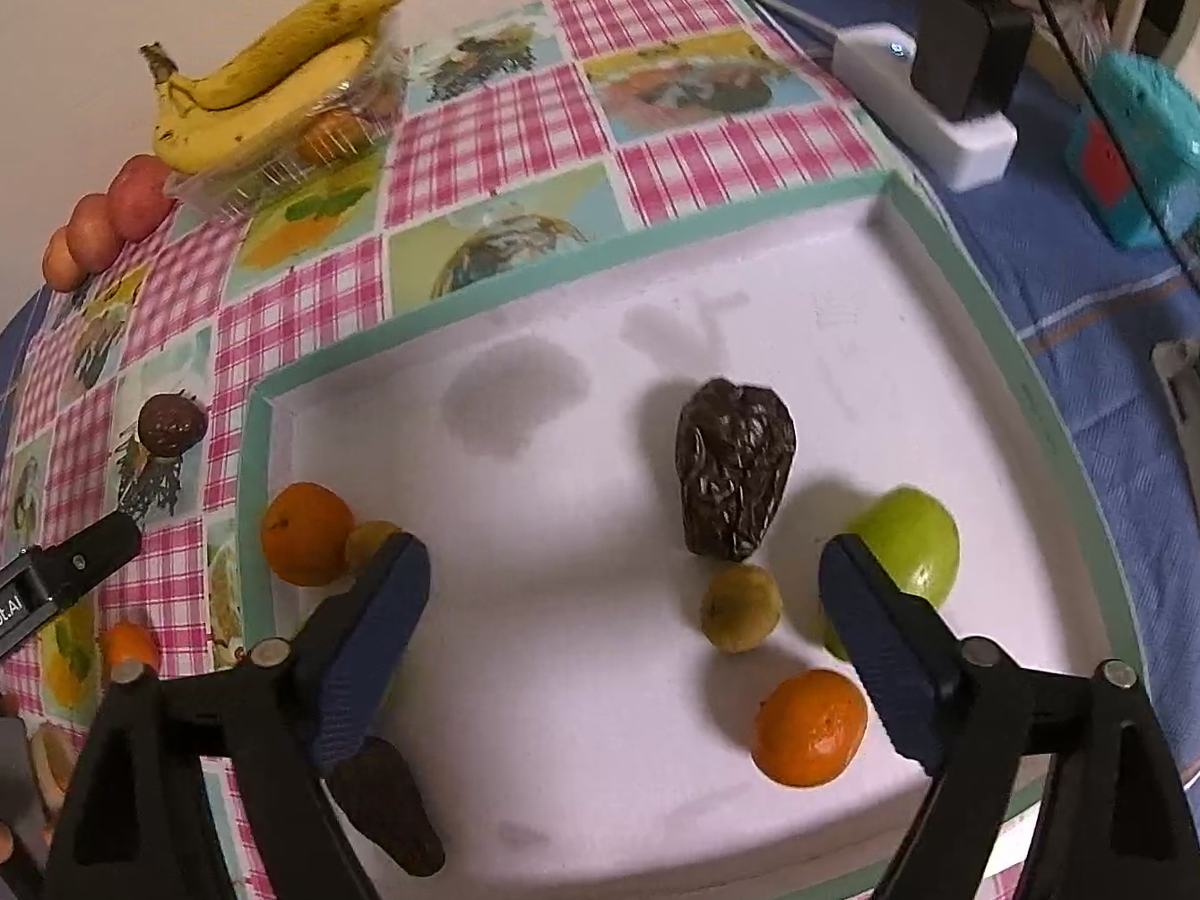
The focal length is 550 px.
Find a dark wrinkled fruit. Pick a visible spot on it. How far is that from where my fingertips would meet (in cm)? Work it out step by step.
Where the fingertips would meet: pixel (624, 542), depth ≈ 12.9 cm
Dark wrinkled fruit: pixel (735, 432), depth ≈ 15.2 cm
Ahead = object depth − fingertip depth = 15.2 − 12.9 = 2.3 cm
Right of the fingertips ≈ 3.1 cm
Down from the fingertips ≈ -2.5 cm
Distance = √(ahead² + right² + down²) = √(2.3² + 3.1² + (-2.5)²) = 4.6 cm
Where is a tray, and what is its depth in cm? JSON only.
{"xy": [565, 715], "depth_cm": 15.2}
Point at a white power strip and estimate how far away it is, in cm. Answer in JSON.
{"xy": [969, 153], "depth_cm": 20.2}
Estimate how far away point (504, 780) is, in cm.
14.4
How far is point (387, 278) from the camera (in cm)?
24.0
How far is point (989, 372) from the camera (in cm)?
16.7
